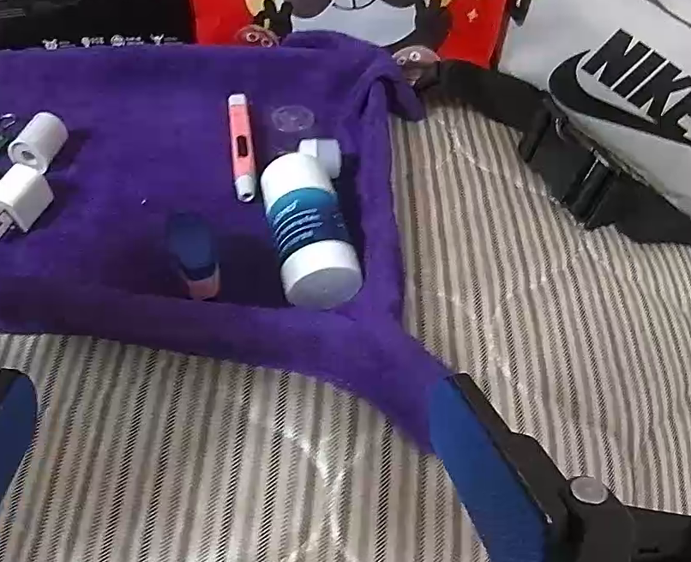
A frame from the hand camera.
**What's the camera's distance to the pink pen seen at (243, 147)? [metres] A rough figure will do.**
0.30 metres

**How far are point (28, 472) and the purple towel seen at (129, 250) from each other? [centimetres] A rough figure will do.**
13 centimetres

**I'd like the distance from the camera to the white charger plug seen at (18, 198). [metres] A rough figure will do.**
0.25 metres

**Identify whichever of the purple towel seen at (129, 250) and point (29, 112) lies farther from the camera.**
point (29, 112)

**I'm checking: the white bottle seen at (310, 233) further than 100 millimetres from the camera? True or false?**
true

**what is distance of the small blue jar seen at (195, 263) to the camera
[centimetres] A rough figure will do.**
23 centimetres

